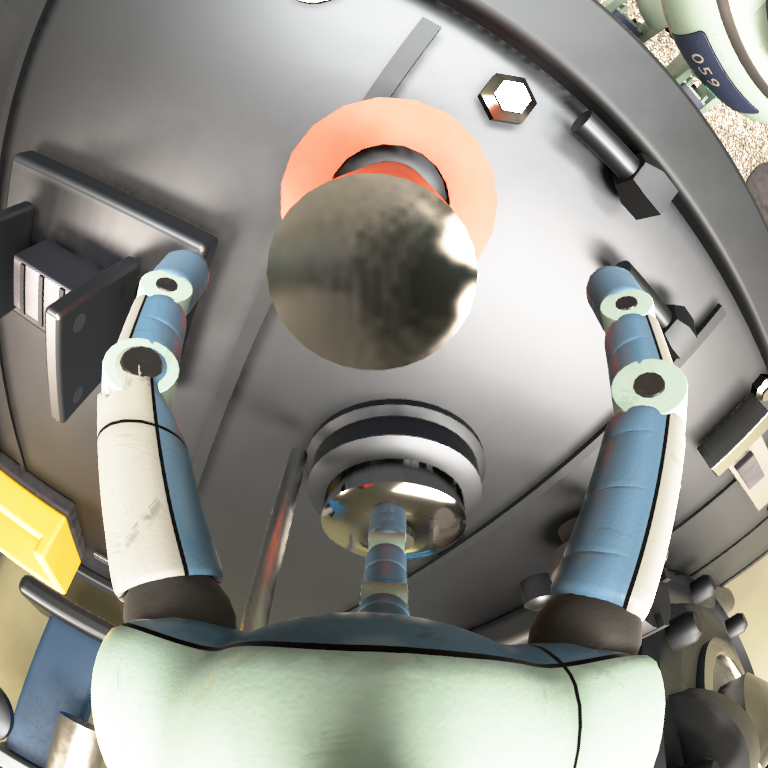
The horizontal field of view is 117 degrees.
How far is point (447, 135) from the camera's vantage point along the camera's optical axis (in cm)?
20.3

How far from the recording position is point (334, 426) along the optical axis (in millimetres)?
397

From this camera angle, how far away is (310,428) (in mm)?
418

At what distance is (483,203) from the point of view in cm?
22.9

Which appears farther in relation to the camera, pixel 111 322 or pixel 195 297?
pixel 111 322

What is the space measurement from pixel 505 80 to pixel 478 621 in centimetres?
99.8

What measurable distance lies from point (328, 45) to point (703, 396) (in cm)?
56.3

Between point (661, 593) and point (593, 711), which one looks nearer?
point (593, 711)

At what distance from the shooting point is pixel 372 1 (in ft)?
0.58

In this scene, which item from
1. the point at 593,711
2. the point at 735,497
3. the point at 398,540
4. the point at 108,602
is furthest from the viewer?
the point at 108,602

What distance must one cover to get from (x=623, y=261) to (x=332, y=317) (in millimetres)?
286

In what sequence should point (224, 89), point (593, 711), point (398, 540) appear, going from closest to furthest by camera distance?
point (593, 711)
point (398, 540)
point (224, 89)

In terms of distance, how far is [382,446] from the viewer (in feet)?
1.19

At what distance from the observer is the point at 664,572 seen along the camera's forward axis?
15.52 inches

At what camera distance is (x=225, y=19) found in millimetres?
180

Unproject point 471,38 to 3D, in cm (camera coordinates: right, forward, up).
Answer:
(6.6, 19.3, 26.0)

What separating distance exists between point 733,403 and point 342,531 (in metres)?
0.56

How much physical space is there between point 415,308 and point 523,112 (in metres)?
0.23

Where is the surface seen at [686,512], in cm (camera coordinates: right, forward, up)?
(57.4, 52.2, -24.4)

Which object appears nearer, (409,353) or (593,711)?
(593,711)

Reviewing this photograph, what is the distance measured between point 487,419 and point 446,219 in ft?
1.10

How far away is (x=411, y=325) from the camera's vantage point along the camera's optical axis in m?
0.11

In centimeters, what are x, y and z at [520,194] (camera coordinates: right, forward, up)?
(11.1, 26.5, 15.4)
